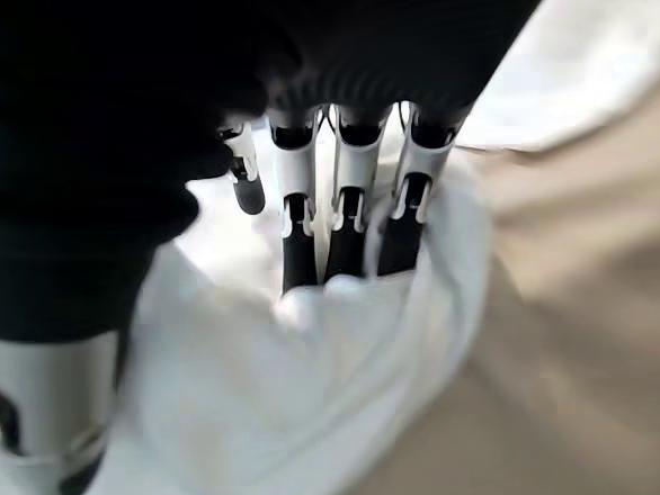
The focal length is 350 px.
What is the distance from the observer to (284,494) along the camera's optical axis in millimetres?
113

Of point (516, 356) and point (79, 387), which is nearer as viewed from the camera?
point (79, 387)

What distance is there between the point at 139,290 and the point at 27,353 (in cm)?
2.1

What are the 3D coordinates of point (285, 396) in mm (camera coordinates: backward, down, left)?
(-123, 53, 16)

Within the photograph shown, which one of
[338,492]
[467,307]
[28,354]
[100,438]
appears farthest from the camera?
[467,307]

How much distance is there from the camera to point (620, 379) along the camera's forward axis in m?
0.150

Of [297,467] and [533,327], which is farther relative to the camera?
[533,327]

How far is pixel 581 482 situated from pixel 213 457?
0.434 feet

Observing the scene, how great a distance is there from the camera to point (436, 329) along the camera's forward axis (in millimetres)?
150

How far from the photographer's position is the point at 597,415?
0.142 m

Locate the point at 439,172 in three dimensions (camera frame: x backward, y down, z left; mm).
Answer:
(-125, -25, -37)

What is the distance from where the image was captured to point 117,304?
0.220 feet

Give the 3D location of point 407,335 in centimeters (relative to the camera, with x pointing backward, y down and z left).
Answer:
(-14.0, 3.5, -3.0)

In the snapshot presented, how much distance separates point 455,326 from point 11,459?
0.484 feet

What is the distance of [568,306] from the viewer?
0.559 feet

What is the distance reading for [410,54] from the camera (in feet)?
0.232

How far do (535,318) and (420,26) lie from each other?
14.8 centimetres

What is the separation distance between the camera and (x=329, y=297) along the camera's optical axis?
14.1 centimetres

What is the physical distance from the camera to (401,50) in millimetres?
69

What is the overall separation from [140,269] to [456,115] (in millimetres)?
88

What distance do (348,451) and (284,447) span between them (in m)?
0.022

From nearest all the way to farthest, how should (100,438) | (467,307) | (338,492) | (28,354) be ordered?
(28,354), (100,438), (338,492), (467,307)

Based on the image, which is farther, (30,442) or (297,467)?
(297,467)
